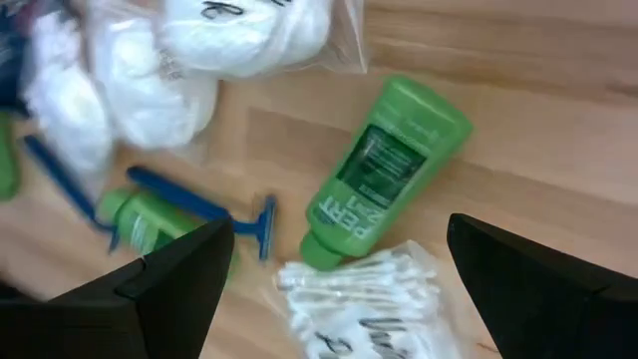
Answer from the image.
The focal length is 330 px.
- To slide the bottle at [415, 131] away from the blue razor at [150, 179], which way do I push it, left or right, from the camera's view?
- Right
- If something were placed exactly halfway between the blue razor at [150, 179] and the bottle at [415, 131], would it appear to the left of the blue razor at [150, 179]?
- No
